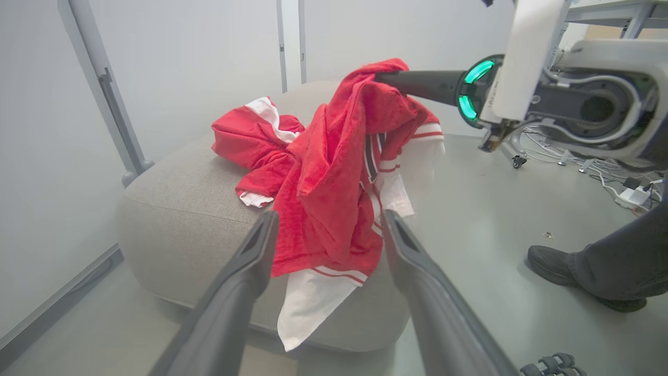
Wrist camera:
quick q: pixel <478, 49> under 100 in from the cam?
Yes
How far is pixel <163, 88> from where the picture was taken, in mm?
~771 mm
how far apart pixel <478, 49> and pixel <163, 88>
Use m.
~1.315 m
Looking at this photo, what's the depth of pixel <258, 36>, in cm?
~120.5 cm
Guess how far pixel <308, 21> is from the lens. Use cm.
~128.2 cm
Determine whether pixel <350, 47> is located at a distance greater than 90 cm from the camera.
Yes
